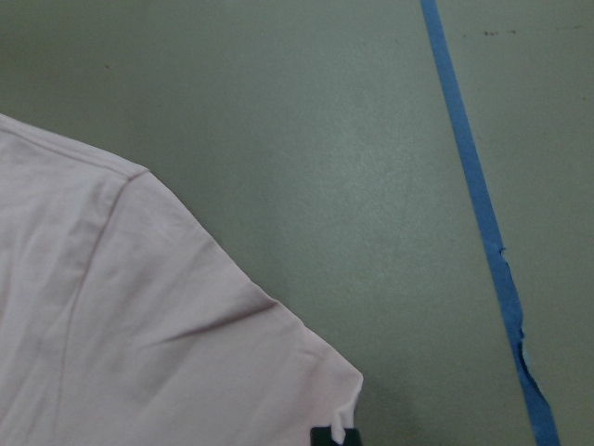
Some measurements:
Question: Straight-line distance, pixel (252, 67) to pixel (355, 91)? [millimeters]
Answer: Estimated: 68 mm.

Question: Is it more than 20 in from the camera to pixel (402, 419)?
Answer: no

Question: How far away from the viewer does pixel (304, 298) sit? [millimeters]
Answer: The camera is 212 mm from pixel (304, 298).

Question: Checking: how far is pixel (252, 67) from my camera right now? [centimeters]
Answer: 27.6 cm.

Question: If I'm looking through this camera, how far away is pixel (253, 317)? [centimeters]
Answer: It's roughly 20.9 cm from the lens.

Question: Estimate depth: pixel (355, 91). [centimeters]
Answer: I'd estimate 26.5 cm.

